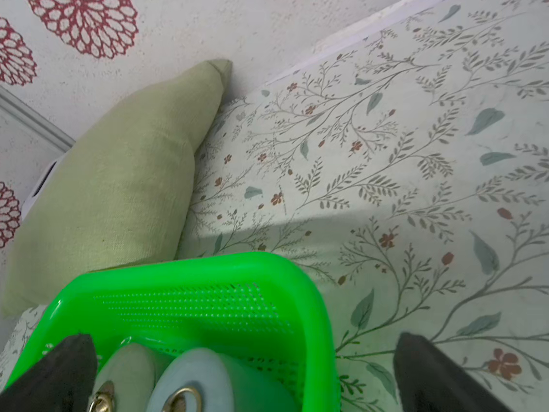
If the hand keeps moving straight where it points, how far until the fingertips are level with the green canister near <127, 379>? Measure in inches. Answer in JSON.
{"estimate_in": 3.8}

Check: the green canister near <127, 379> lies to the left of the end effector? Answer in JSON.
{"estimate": true}

